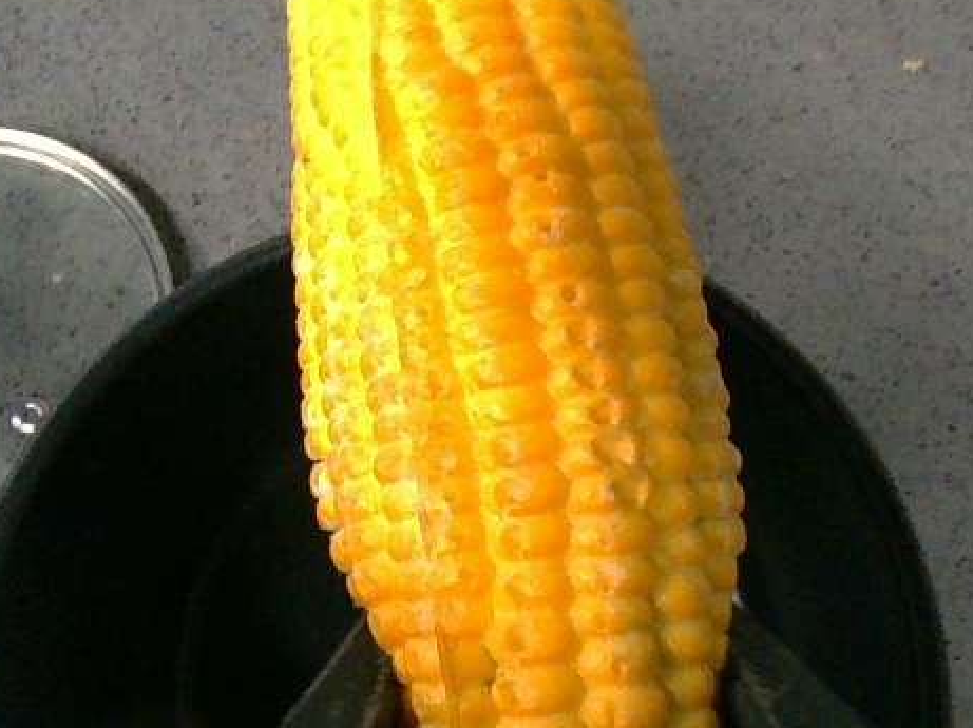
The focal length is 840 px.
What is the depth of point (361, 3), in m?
0.09
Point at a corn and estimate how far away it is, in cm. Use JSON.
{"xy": [513, 408], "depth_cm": 7.7}
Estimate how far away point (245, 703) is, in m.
0.20
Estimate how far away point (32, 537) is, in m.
0.15
